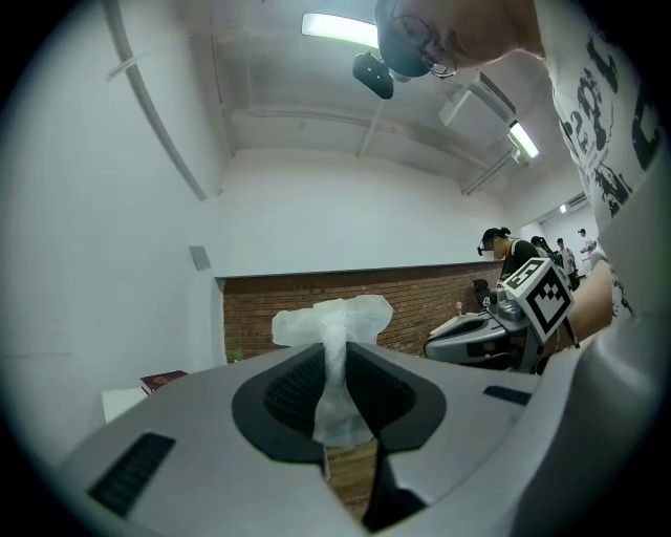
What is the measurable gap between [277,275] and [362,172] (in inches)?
73.25

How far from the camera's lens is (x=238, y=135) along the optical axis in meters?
1.625

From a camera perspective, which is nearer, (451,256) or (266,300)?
(266,300)

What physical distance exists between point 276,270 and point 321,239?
582 millimetres

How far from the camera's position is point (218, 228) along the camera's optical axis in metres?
1.495

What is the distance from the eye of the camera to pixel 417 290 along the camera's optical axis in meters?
1.975

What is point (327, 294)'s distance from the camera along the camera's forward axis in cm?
173.1

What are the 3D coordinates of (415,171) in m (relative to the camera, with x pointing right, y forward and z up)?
(1.435, 2.414, 1.705)

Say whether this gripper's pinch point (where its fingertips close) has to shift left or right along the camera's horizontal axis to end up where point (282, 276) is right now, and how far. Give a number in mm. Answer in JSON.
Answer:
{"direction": "left", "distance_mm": 594}

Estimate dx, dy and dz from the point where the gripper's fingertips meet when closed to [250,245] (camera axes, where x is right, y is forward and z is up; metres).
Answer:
(-0.905, 1.421, 0.266)

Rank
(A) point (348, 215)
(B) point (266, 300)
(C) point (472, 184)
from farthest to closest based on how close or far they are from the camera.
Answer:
(C) point (472, 184)
(A) point (348, 215)
(B) point (266, 300)

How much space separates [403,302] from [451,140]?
8.691 feet

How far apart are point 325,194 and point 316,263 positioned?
3.004 feet

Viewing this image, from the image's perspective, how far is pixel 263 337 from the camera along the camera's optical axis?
4.843ft

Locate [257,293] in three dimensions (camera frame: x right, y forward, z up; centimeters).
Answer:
(-84.2, 158.5, -29.0)

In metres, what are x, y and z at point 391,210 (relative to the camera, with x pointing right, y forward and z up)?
(0.765, 2.031, 0.768)

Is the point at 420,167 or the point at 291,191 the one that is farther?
the point at 420,167

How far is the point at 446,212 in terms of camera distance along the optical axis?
2.310 metres

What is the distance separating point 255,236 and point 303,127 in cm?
161.2

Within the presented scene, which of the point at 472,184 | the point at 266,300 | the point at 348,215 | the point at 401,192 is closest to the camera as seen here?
the point at 266,300

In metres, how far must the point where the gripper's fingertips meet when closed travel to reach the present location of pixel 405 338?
2.041

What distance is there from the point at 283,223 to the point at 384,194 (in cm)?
144.0

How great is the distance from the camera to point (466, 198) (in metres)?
2.611

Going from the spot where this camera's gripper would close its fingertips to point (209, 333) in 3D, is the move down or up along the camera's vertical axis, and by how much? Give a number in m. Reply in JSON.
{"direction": "down", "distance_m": 0.562}

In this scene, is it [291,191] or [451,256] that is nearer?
[291,191]

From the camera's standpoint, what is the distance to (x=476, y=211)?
2601 millimetres

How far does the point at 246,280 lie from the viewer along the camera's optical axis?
62.74 inches
